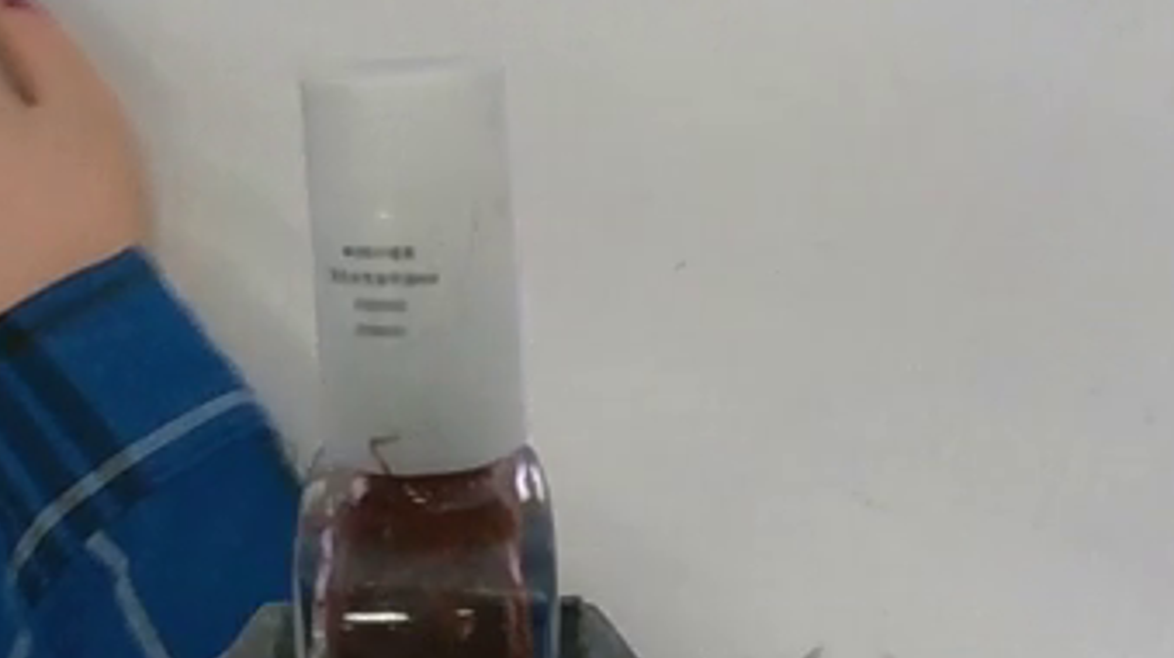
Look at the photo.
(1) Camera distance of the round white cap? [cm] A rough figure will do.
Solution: ~11 centimeters
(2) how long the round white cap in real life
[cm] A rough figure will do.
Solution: ~3 centimeters
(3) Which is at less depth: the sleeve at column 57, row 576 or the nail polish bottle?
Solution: the nail polish bottle
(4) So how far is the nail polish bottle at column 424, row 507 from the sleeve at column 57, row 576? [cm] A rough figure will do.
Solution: ~19 centimeters
